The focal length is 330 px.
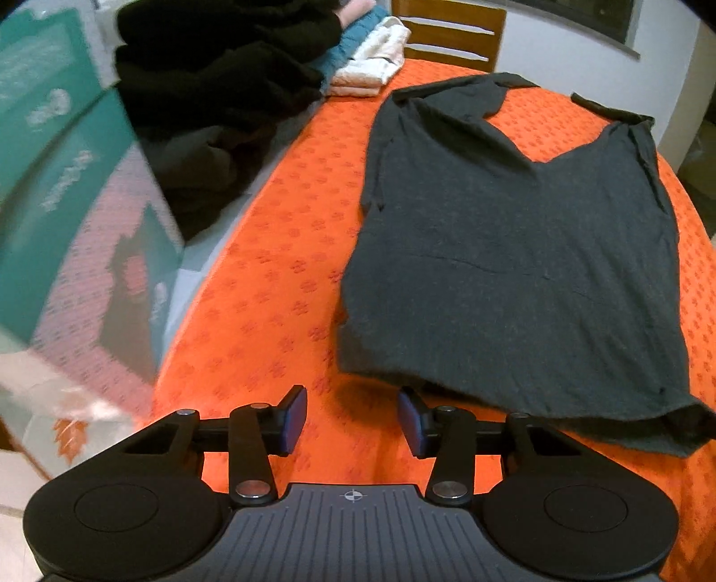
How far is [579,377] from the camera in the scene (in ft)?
0.55

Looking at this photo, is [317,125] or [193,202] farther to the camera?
[317,125]

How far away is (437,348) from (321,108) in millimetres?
360

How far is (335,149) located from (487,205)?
0.538ft

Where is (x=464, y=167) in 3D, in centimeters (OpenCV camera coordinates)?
(10.3, -12.8, 28.8)

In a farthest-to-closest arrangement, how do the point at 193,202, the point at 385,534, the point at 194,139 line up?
the point at 193,202
the point at 194,139
the point at 385,534

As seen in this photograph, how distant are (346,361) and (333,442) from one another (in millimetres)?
44

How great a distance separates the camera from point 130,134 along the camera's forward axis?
0.16 meters

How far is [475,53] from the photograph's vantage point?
929mm

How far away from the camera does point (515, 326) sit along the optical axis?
18.8cm

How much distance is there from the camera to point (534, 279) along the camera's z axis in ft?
0.69

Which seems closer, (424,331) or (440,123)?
(424,331)

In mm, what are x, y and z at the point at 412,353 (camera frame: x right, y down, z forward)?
(29, 26, 169)

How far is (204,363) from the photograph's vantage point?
0.19 metres

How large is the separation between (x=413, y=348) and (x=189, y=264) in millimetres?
185

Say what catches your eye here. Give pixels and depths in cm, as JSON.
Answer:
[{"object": "orange tablecloth", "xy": [268, 278], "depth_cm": 22.9}]

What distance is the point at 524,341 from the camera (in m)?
0.18

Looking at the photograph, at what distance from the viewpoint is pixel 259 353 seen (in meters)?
0.20
